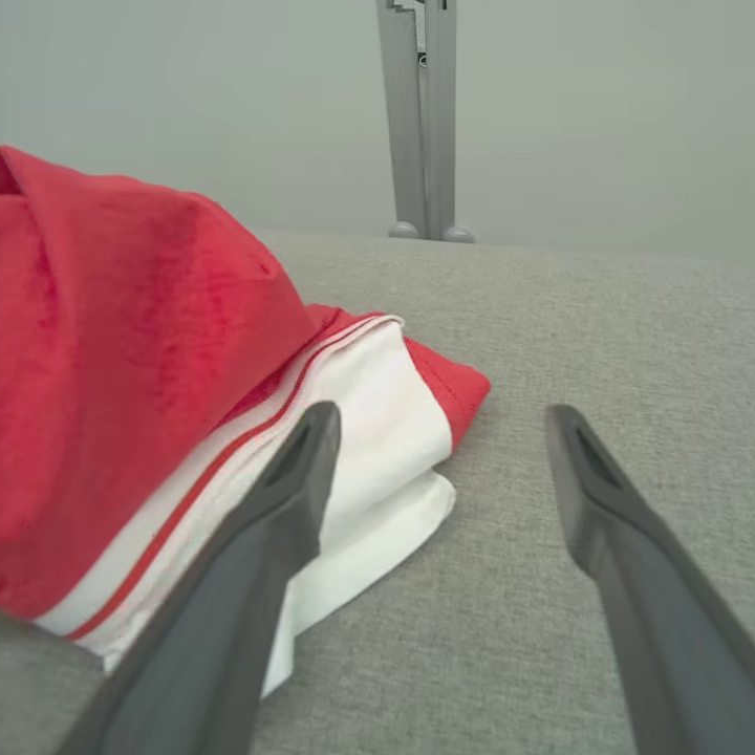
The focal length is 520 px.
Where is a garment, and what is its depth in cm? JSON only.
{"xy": [66, 387], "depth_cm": 13.2}
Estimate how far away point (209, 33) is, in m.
0.552
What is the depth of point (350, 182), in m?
0.633
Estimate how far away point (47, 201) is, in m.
0.145
